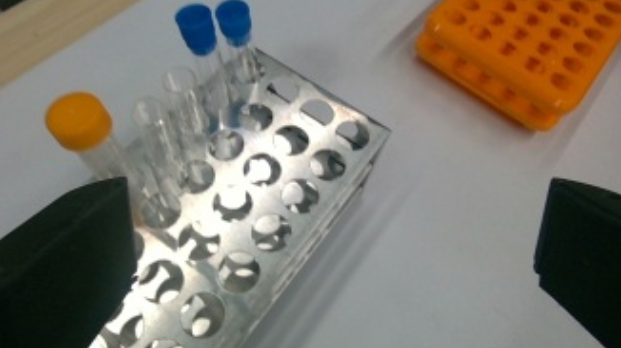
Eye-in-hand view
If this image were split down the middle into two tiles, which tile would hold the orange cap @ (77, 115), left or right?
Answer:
Left.
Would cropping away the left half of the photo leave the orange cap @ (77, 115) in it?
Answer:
No.
